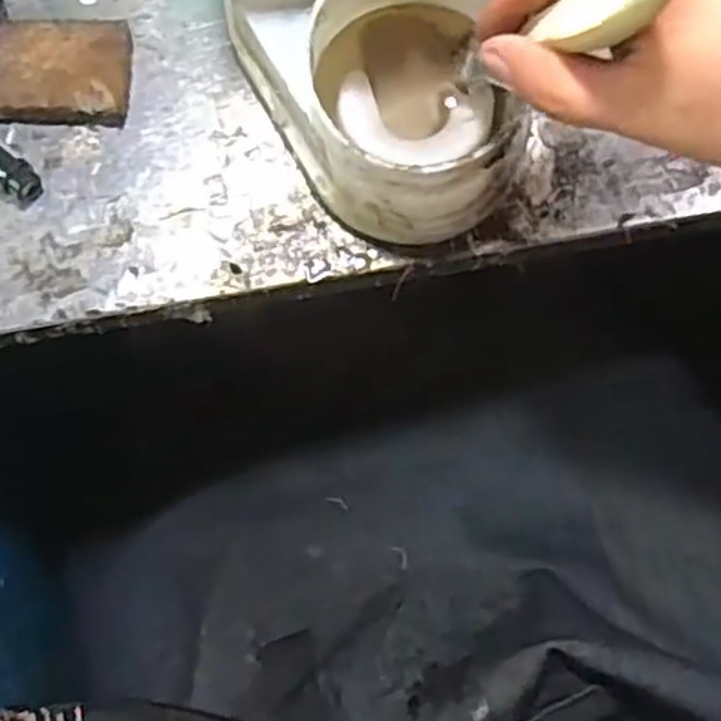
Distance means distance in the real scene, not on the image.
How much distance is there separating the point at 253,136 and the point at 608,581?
0.316m

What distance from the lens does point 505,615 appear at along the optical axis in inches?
19.55

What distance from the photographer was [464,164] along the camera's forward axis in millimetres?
327

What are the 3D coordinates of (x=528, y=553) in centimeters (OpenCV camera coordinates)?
(10.1, 11.6, 52.3)

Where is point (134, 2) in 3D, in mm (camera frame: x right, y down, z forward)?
(-111, -176, 412)

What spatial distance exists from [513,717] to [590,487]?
0.141m

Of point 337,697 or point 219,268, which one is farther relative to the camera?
point 337,697

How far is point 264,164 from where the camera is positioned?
1.289 ft

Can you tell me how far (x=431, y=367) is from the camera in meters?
0.566

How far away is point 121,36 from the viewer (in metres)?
0.397

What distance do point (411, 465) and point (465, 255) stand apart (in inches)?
8.39

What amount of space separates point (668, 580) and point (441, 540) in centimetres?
13.7

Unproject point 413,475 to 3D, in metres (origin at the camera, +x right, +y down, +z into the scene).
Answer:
(0.035, 0.075, 0.564)

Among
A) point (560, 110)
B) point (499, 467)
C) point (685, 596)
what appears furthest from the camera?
point (499, 467)

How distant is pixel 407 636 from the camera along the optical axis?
1.672ft

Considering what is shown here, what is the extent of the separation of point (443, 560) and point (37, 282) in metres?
0.301

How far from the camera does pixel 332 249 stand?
384 mm

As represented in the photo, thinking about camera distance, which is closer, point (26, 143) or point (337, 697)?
point (26, 143)

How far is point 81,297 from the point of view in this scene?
14.90 inches

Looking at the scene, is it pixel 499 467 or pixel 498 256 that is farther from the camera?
pixel 499 467

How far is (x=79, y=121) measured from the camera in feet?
1.288

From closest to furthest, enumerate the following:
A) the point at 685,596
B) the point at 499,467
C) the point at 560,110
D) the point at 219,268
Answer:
the point at 560,110 → the point at 219,268 → the point at 685,596 → the point at 499,467

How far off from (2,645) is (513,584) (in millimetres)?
334
